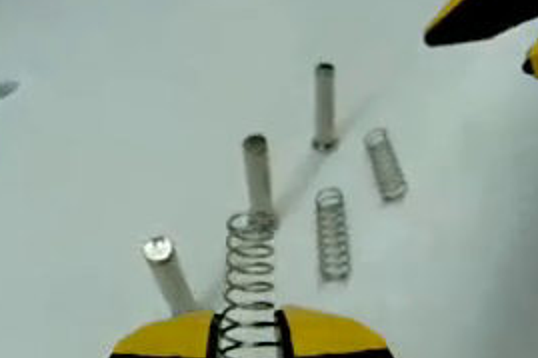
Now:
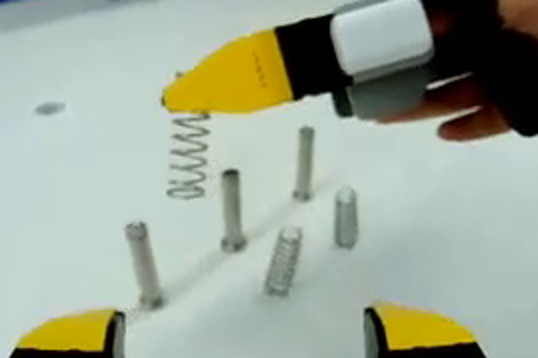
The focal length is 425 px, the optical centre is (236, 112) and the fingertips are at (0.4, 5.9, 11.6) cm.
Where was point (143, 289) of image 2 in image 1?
[175, 307]
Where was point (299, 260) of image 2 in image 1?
[348, 230]
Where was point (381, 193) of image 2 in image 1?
[413, 126]
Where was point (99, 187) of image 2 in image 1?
[82, 171]
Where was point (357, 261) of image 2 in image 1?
[410, 216]
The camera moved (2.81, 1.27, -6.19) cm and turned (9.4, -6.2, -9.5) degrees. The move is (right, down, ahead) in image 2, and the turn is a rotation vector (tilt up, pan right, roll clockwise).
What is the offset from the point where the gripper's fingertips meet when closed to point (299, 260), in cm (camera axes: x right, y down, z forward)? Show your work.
Match in image 1: (348, 230)
Lens distortion: small
Corrected for the turn = (348, 230) rotated by (-9.4, 6.2, 9.5) degrees = (378, 338)
Disparity in x = 378 − 299 = 79 px
Pixels from centre = 378 − 236 = 142 px
Depth = (focal length × move right − pixels from centre × move ahead) / disparity = (425 × 2.81 − 142 × (-6.19)) / 79 = (1194.25 − (-878.98)) / 79 = 2073.23 / 79 = 26.2 cm
Right of the camera ≈ 4.1 cm
Down from the camera ≈ 9.6 cm
From the fingertips = (right, down, depth) − fingertips = (4.1, 9.6, 26.2) − (0.4, 5.9, 11.6) = (3.7, 3.7, 14.6) cm
Between the fingers? no
